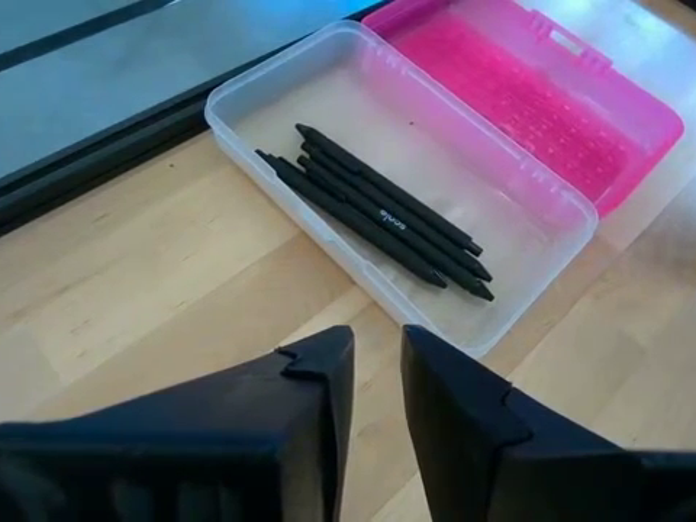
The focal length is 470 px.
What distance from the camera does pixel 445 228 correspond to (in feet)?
0.963

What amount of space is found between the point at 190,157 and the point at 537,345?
241 mm

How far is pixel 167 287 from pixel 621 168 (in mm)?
329

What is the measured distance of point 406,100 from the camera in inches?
12.98

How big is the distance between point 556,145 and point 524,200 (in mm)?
67

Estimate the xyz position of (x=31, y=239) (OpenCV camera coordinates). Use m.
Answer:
(-0.178, -0.012, 0.251)

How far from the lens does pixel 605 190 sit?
13.47 inches

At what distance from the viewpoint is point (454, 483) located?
2.81 inches

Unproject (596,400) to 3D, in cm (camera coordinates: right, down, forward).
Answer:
(13.7, 7.8, 26.7)

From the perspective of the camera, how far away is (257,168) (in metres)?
0.281

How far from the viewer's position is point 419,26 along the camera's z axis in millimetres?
385

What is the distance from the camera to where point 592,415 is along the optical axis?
262mm

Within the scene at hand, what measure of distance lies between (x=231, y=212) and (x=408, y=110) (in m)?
0.145

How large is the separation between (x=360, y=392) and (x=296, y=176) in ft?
0.450

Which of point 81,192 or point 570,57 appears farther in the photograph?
point 570,57

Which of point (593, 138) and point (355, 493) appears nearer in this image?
point (355, 493)

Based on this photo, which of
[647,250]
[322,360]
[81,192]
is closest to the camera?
[322,360]

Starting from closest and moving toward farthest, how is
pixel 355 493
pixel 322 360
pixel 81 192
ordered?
pixel 322 360 → pixel 355 493 → pixel 81 192

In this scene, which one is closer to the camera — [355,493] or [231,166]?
[355,493]

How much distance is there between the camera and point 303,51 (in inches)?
12.51

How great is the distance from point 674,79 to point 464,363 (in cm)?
46.9

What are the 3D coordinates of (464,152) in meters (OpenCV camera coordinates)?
(0.079, -0.074, 0.327)

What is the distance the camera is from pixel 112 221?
26.6 centimetres
